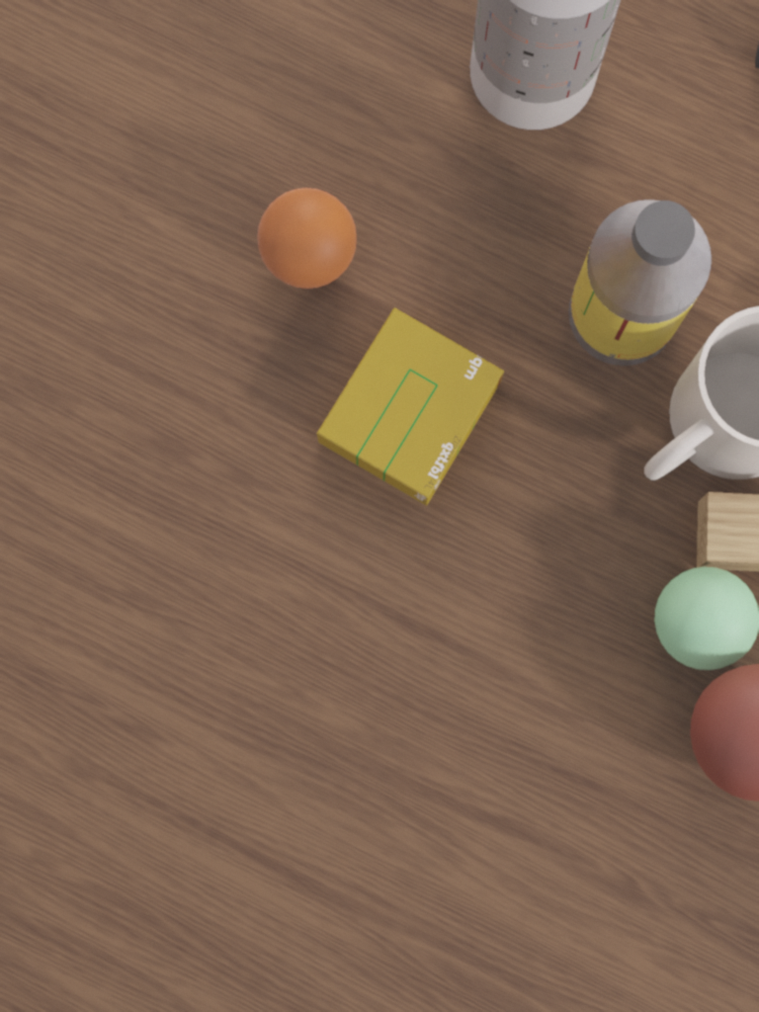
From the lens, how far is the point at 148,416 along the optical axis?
39.53 inches

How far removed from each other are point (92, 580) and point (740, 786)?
378 millimetres

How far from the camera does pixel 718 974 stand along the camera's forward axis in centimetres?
95.2

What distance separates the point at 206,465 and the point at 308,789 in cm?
19.4

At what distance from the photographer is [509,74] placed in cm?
96.7

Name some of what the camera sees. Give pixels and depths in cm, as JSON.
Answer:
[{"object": "ball", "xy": [707, 618], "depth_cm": 92.8}]

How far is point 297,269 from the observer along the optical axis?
3.191 ft

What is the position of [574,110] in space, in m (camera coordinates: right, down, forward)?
(0.116, -0.234, 1.024)

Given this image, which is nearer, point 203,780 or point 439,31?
point 203,780

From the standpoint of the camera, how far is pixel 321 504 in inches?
39.20

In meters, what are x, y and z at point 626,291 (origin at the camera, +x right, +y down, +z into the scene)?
(0.128, -0.111, 0.897)

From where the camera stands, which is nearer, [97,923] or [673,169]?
[97,923]

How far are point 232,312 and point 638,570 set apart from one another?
28.0cm

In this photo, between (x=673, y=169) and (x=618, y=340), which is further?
(x=673, y=169)

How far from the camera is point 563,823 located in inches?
38.03

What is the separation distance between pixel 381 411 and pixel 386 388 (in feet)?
0.044

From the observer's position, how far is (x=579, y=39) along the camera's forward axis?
3.000 ft

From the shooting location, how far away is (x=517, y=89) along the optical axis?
0.981 meters
